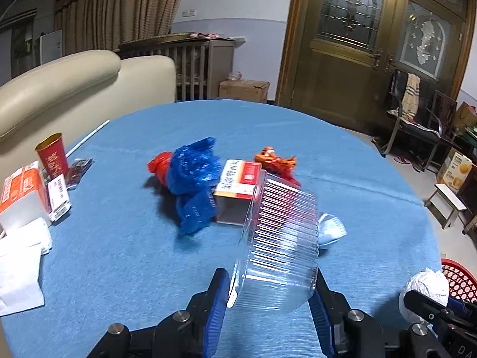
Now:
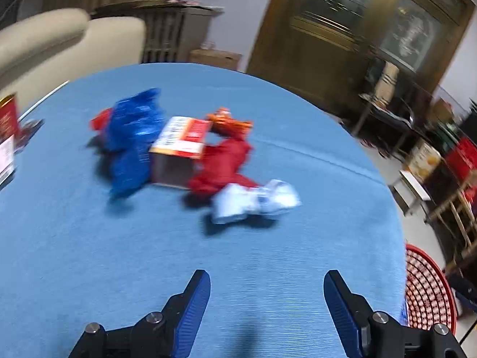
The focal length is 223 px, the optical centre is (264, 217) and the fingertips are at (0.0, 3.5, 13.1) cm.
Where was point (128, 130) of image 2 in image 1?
[195, 177]
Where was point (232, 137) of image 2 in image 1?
[280, 175]
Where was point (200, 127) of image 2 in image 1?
[252, 169]
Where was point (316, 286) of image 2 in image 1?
[362, 304]
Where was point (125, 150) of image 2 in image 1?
[190, 193]
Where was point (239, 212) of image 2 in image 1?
[294, 244]
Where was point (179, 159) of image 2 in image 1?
[239, 200]
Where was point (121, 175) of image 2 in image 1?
[190, 216]
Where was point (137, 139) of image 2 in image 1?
[204, 184]
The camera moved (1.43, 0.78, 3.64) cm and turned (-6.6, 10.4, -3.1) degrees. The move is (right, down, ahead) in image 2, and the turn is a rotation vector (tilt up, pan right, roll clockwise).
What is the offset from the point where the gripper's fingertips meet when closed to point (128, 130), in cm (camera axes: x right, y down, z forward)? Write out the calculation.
Same point in image 1: (195, 177)
Lens distortion: too large to triangulate
Depth by eye ≈ 17.4 cm
Right of the camera ≈ -13.2 cm
Down from the camera ≈ -8.4 cm
From the fingertips = (right, down, depth) - fingertips = (-13.2, -8.4, 17.4) - (0.0, 3.5, 13.1) = (-13.2, -11.9, 4.3) cm
If I closed now, would that point be between the fingertips? no
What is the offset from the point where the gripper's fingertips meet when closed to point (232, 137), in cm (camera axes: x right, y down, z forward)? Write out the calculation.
Same point in image 1: (280, 175)
Lens distortion: too large to triangulate
Depth by eye ≈ 27.9 cm
Right of the camera ≈ -4.3 cm
Down from the camera ≈ -10.5 cm
From the fingertips = (right, down, depth) - fingertips = (-4.3, -10.5, 27.9) - (0.0, 3.5, 13.1) = (-4.3, -14.0, 14.8) cm
If I closed now, would that point be between the fingertips? no
